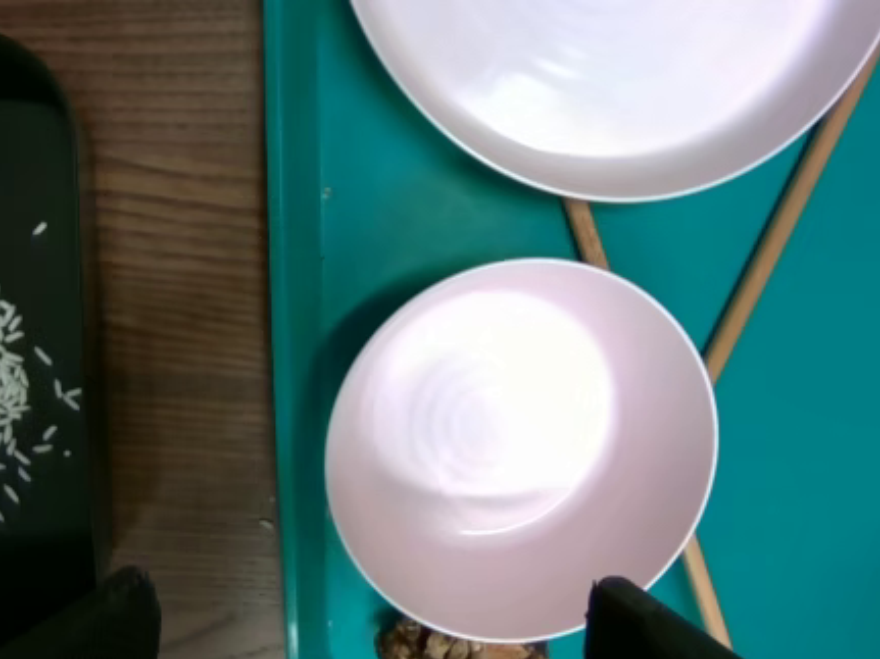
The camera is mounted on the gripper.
How far is the white bowl located at (521, 460) from the end effector fingertips?
Answer:
Roughly 14.7 centimetres.
Left or right: where is the round white plate located at (621, 100) relative to the jaws?
Answer:
Right.
The round white plate located at (621, 100) — depth?
Answer:
Roughly 22.2 centimetres.
From the end effector's own viewpoint, up or down to point at the round white plate located at (621, 100)?
Answer:
Up.
